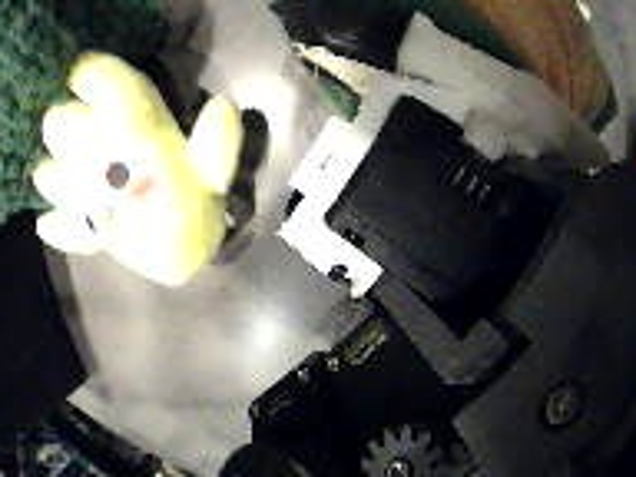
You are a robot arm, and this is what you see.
Q: how far is the spot at [250, 190] from the spot at [240, 379] in real life
Round it. Say it as you would aloud.
A: twelve centimetres
Q: Who's closer to the camera, the spot at [223, 349] or the spot at [104, 51]?
A: the spot at [104, 51]
Q: Determine whether the spot at [71, 303] or the spot at [250, 190] is closer to the camera.
A: the spot at [250, 190]
Q: Find the depth of the spot at [240, 379]. Round it. Say it as you would aloud.
A: fifteen centimetres
Q: Give the depth of the spot at [336, 319] relative to the camera. Round it. Say it as you would aloud.
A: twelve centimetres
Q: Find the real distance, not the image one, between the spot at [104, 51] and the spot at [336, 319]. Round it. Say it as you would aloud.
A: fifteen centimetres
Q: Work out how far the spot at [207, 389] is from the camera's viewpoint. Round it. Say it as you would aloud.
A: sixteen centimetres
